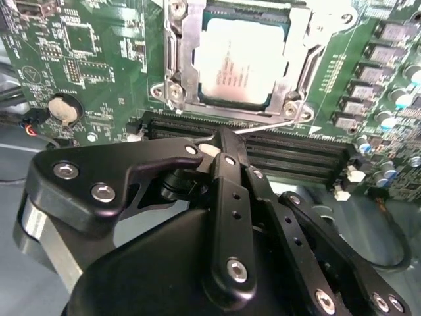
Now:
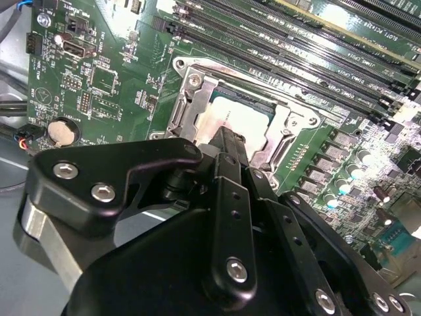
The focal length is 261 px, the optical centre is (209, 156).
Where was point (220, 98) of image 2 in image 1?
[214, 20]
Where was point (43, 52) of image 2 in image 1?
[9, 25]
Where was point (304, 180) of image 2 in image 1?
[346, 101]
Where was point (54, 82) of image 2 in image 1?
[34, 56]
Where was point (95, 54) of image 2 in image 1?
[59, 9]
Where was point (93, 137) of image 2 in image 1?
[96, 107]
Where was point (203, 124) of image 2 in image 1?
[203, 62]
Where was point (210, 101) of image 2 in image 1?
[204, 29]
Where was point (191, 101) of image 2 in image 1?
[181, 35]
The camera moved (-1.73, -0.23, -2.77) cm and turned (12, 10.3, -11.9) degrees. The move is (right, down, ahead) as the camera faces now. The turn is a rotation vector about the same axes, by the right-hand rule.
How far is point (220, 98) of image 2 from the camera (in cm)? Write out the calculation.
In image 1: (214, 20)
Lens distortion: small
With the camera's turn undone = (214, 20) rotated by (-12, -10.3, 11.9) degrees = (189, 82)
Parallax in x = 189 - 220 = -31 px
Pixels from centre = 189 - 209 = -20 px
Depth = (focal length * move right - pixels from centre * move ahead) / parallax = (261 * (-1.73) - (-20) * (-2.77)) / (-31) = (-451.53 - 55.4) / (-31) = -506.93 / (-31) = 16.4 cm
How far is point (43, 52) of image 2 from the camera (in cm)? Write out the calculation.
In image 1: (9, 25)
Lens distortion: small
With the camera's turn undone = (9, 25) rotated by (-12, -10.3, 11.9) degrees = (-21, 29)
Parallax in x = -21 - 43 = -64 px
Pixels from centre = -21 - 209 = -230 px
Depth = (focal length * move right - pixels from centre * move ahead) / parallax = (261 * (-1.73) - (-230) * (-2.77)) / (-64) = (-451.53 - 637.1) / (-64) = -1088.63 / (-64) = 17.0 cm
